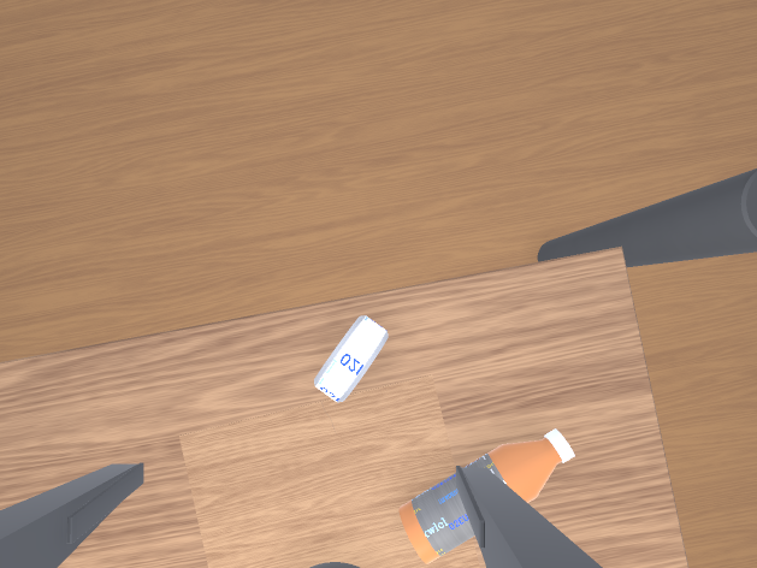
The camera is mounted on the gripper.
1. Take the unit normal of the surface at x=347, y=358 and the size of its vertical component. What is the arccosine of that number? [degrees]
6
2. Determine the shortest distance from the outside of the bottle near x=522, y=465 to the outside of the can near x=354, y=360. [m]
0.124
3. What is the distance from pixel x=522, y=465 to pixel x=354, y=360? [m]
0.192
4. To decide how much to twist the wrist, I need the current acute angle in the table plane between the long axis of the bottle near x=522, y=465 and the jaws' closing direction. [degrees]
32
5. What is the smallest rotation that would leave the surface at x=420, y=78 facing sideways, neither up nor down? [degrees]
90
